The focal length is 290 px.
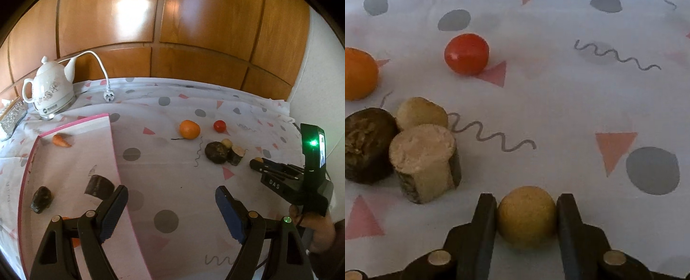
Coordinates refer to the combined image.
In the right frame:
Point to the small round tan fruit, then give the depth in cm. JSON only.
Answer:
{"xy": [526, 216], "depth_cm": 10.9}

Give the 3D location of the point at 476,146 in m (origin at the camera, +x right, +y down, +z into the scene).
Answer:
(-0.022, 0.004, 0.158)

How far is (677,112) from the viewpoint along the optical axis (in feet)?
0.536

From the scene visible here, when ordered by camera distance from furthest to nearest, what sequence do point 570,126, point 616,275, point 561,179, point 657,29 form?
1. point 657,29
2. point 570,126
3. point 561,179
4. point 616,275

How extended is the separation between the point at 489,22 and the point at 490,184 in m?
0.154

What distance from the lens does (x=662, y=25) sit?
22.3cm

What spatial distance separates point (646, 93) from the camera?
0.175 meters

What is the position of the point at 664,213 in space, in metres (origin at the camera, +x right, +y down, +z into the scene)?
(0.070, 0.036, 0.124)

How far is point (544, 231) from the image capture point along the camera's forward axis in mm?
110

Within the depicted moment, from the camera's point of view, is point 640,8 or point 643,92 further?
point 640,8

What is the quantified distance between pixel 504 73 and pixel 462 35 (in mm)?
39

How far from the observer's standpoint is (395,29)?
242 millimetres

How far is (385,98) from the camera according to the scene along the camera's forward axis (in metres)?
0.187

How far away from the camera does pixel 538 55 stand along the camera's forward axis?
0.673 ft

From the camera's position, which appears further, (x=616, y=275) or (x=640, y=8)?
(x=640, y=8)

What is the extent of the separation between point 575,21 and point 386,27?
0.176m

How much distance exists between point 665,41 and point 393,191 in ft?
0.742

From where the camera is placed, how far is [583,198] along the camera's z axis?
13.4cm
